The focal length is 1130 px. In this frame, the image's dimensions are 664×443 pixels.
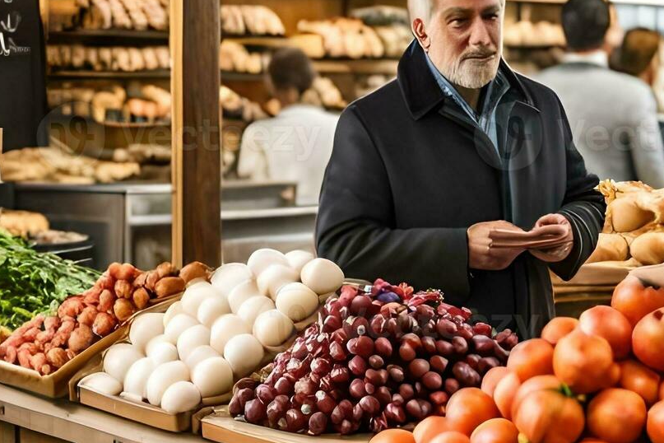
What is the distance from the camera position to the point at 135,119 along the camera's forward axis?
5935 mm

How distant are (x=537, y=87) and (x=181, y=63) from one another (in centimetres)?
225

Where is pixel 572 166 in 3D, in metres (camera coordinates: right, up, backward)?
(0.64, 0.15, -3.01)

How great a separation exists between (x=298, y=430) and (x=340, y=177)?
922 millimetres

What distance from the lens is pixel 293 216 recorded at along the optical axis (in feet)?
20.4

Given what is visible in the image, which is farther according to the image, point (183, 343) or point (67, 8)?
point (67, 8)

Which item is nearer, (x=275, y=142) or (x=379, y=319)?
(x=379, y=319)

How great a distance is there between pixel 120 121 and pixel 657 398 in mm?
4544

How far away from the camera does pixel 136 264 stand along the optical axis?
534 cm

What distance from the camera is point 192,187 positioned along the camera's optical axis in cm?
494

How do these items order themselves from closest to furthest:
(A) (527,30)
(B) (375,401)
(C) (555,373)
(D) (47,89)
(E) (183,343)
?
(C) (555,373) → (B) (375,401) → (E) (183,343) → (D) (47,89) → (A) (527,30)

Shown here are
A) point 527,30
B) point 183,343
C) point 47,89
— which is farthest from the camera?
point 527,30

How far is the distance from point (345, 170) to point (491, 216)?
0.38m

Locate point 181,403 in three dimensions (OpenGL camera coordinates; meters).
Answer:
(-0.29, -0.35, -2.20)

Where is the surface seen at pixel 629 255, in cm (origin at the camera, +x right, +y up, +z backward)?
(115, -13, -436)

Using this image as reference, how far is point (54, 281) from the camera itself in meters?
3.65

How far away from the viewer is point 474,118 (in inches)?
112

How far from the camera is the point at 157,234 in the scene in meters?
5.39

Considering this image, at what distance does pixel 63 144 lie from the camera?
16.9 ft

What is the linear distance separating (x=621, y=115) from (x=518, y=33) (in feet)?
8.64

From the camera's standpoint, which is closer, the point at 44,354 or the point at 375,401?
the point at 375,401

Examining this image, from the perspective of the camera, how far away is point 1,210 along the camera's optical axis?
469cm

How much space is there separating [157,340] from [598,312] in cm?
110
